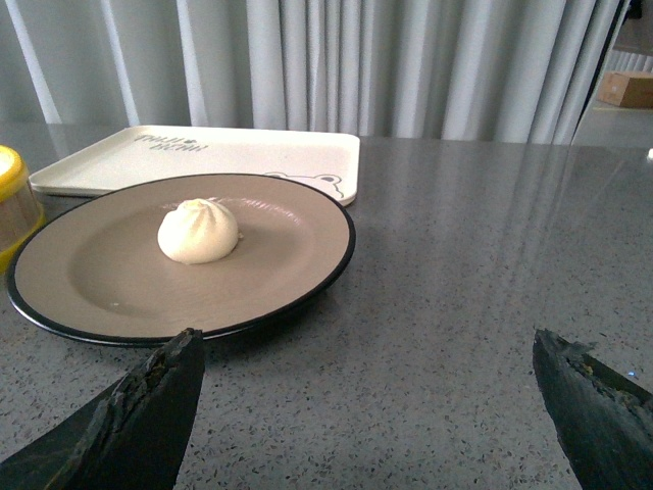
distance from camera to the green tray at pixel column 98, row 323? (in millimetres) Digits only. not found
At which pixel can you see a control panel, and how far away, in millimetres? not in frame
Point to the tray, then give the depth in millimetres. column 256, row 153, 606 mm
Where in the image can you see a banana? no banana in view
